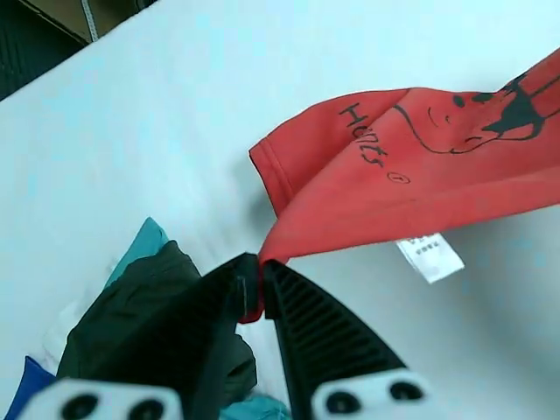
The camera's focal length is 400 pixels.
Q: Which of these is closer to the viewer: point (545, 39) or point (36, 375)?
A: point (545, 39)
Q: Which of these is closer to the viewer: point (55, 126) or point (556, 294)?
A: point (556, 294)
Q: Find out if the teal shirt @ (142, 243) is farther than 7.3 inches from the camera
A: yes
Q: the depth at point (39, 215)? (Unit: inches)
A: around 16.2 inches
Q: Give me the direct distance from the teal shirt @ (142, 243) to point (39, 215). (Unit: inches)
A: around 5.1 inches
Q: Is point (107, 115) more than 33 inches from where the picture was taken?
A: no
